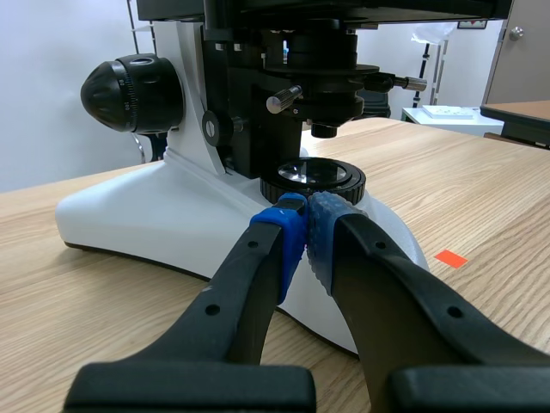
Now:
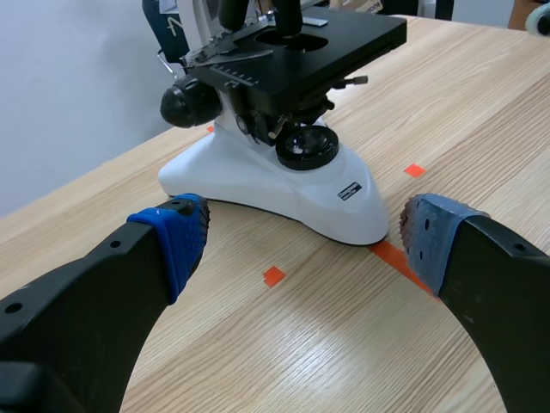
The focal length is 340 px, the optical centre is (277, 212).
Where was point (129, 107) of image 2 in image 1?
[77, 169]
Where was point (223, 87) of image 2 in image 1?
[196, 4]
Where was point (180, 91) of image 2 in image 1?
[122, 68]
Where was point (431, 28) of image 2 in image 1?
[421, 131]
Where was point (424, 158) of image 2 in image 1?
[460, 245]
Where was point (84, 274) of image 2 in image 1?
on the gripper
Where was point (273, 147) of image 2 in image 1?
[255, 179]
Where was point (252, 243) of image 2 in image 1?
hidden
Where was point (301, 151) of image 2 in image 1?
[304, 180]
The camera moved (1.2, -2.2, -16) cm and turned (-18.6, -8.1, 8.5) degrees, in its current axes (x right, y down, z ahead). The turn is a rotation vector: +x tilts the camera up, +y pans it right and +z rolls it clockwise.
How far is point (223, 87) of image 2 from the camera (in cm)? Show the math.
Same point in image 1: (196, 4)
Lens distortion: small
With the camera's turn undone = (196, 4) rotated by (18.6, 8.1, -8.5) degrees = (182, -163)
Parallax in y = -163 - 87 = -250 px
Pixels from centre = -163 - 212 = -375 px
Depth = (focal length · move down - pixels from centre · move ahead) / parallax = (340 · (-2.2) - (-375) · (-16)) / (-250) = (-748 - 6000) / (-250) = -6748 / (-250) = 27.0 cm
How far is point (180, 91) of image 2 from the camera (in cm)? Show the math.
Same point in image 1: (122, 68)
Lens distortion: small
With the camera's turn undone = (122, 68) rotated by (18.6, 8.1, -8.5) degrees = (122, -46)
Parallax in y = -46 - 91 = -137 px
Pixels from centre = -46 - 212 = -258 px
Depth = (focal length · move down - pixels from centre · move ahead) / parallax = (340 · (-2.2) - (-258) · (-16)) / (-137) = (-748 - 4128) / (-137) = -4876 / (-137) = 35.6 cm
